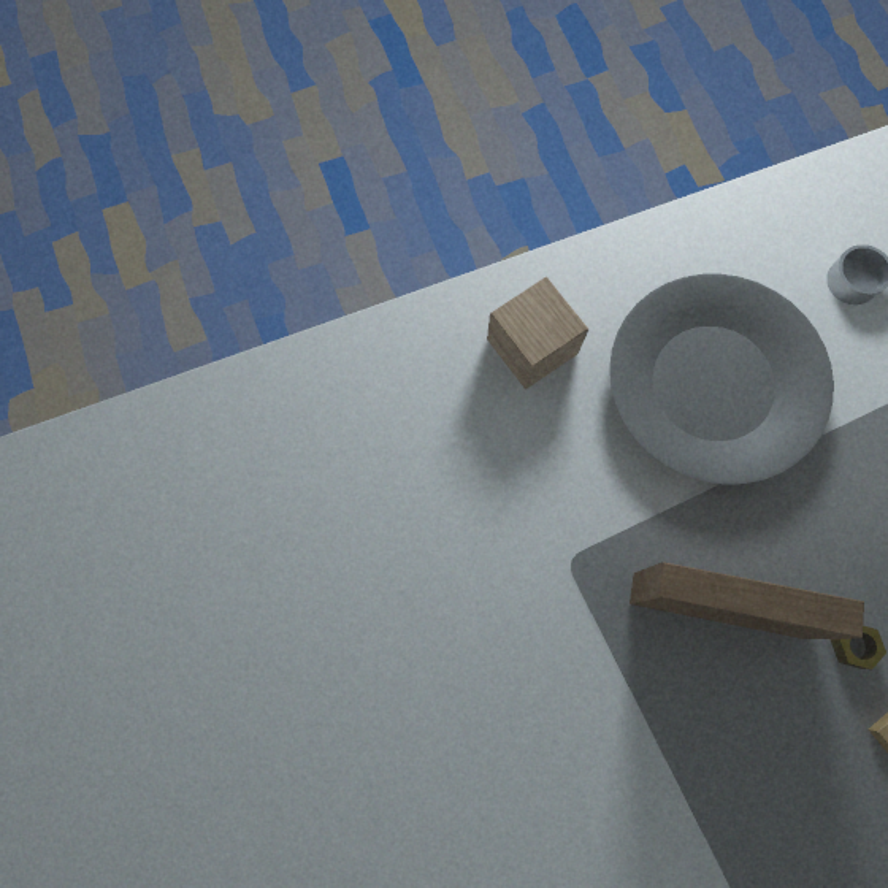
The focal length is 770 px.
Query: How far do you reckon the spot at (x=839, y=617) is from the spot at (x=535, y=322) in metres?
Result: 0.253
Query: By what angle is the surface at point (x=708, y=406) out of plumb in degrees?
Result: 90
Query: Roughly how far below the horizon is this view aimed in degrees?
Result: 76
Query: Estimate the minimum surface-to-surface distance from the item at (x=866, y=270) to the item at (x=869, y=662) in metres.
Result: 0.228
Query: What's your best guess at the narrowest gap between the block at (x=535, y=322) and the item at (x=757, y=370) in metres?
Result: 0.020
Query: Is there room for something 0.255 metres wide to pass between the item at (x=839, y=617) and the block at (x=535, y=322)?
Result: no
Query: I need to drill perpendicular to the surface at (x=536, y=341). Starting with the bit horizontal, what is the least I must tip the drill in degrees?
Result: 90
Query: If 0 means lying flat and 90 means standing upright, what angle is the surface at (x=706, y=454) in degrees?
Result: 27
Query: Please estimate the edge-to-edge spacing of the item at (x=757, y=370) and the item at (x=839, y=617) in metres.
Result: 0.066
